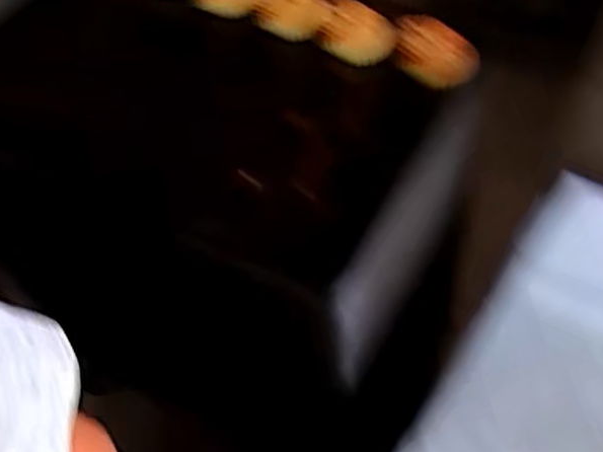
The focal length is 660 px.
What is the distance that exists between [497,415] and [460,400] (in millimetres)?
34

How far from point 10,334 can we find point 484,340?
450 mm

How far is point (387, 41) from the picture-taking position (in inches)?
29.29

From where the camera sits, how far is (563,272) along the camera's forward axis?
0.630m

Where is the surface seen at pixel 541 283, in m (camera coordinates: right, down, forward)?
(0.233, 0.055, 0.625)

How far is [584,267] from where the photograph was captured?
63.4 cm

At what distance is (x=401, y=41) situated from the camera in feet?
2.363

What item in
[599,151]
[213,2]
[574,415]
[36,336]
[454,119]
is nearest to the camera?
[36,336]

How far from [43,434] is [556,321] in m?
0.485

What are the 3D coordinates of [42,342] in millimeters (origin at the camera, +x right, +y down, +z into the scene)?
(-111, 50, 293)

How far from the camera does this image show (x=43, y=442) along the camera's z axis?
271 mm

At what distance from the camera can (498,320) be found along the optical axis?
62.0cm

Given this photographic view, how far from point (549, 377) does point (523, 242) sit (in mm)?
142

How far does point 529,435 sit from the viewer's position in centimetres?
58.3

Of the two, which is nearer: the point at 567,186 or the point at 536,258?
the point at 536,258

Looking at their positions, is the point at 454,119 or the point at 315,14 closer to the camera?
the point at 454,119

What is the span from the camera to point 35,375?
28.2 cm

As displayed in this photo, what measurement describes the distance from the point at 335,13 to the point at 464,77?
0.543 ft

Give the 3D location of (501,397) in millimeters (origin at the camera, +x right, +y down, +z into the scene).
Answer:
(184, 158, 597)

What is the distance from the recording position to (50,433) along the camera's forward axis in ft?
0.906

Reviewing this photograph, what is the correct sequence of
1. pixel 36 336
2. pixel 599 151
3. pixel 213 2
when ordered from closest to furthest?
1. pixel 36 336
2. pixel 599 151
3. pixel 213 2

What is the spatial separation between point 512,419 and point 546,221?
0.208 m

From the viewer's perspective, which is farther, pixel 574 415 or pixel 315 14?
pixel 315 14
